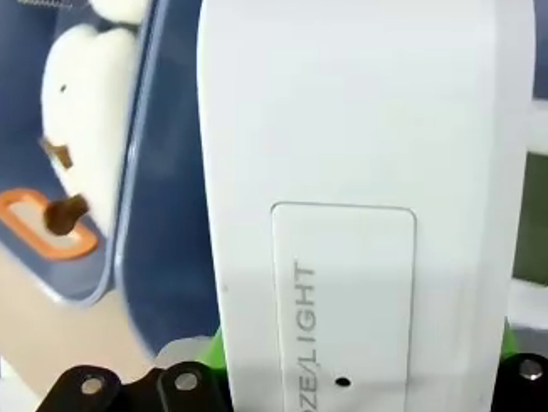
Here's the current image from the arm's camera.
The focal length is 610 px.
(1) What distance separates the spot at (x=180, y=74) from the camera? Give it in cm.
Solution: The camera is 22.3cm from the spot at (x=180, y=74).
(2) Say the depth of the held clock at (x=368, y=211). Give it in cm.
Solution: Approximately 8.5cm.
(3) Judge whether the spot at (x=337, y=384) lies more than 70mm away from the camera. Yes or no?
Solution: Yes.
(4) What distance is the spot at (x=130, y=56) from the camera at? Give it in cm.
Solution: About 29.1cm from the camera.
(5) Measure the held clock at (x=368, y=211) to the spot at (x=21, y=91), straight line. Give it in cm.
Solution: Around 35.9cm, point to point.
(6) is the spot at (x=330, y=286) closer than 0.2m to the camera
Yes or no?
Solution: Yes.
